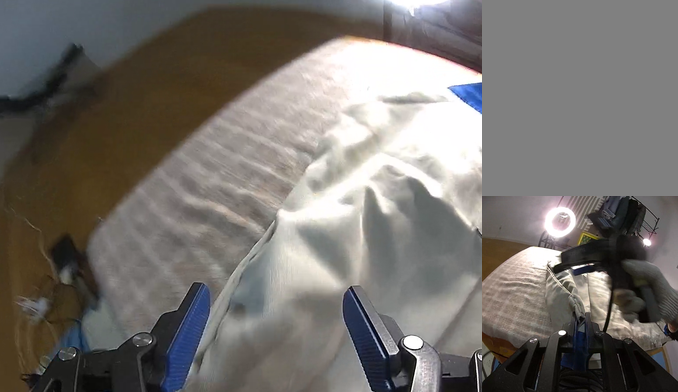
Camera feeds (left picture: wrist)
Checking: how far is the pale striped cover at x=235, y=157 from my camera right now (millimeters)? Around 338 mm.
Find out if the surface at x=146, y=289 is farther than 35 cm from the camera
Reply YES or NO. NO.
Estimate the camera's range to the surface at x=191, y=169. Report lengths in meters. I'd say 0.357 m.
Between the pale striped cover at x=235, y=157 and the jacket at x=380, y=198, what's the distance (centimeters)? My estimate is 19.9 cm.
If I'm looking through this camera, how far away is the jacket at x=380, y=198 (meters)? It's 0.179 m away.
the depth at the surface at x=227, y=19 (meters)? Estimated at 1.731 m.
